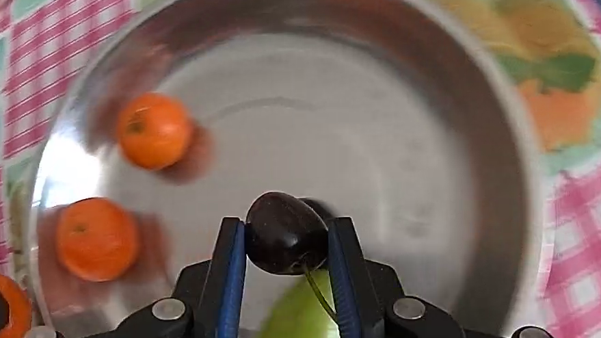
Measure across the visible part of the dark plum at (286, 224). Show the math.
Physical size: about 2.4 cm
Endpoints: (286, 193), (286, 275)
Size in pixels = 275 - 193 = 82 px
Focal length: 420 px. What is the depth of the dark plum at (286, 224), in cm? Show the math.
Depth = focal length * physical size / size in pixels = 420 * 2.4 / 82 = 12.3 cm
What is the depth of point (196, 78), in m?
0.222
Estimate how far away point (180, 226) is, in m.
0.196
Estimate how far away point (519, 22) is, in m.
0.189
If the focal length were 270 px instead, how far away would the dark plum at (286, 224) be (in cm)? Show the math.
Depth = focal length * physical size / size in pixels = 270 * 2.4 / 82 = 7.9 cm
